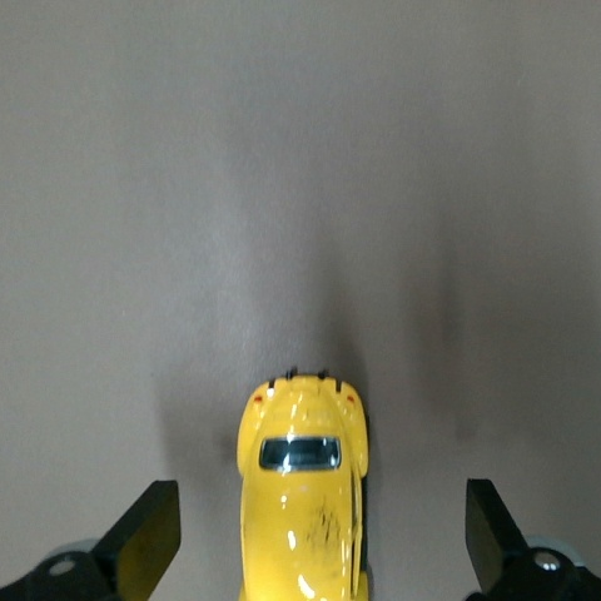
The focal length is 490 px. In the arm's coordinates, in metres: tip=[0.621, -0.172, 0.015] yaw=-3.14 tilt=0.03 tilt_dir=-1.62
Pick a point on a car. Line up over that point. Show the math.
Car: pixel (302, 443)
Going straight down, the gripper lands at: (324, 489)
Error right in the image ≈ -0.006 m
Error up in the image ≈ 0.019 m
Image right, in the arm's axes = (cos(yaw), sin(yaw)) = (cos(-3.14), sin(-3.14)) = (-1.000, -0.002)
Image up, in the arm's axes = (-sin(yaw), cos(yaw)) = (0.002, -1.000)
Move = error right × image right + error up × image up = -0.006 × (-1.000, -0.002) + 0.019 × (0.002, -1.000) = (0.006, -0.019) m
Goal = tip + move = (0.621, -0.172) + (0.006, -0.019) = (0.627, -0.191) m
Distance to move = √(0.006² + (-0.019)²) = 0.01992 m
Lined up before moving (within 0.02 m)? 0.01992 < 0.02, so yes
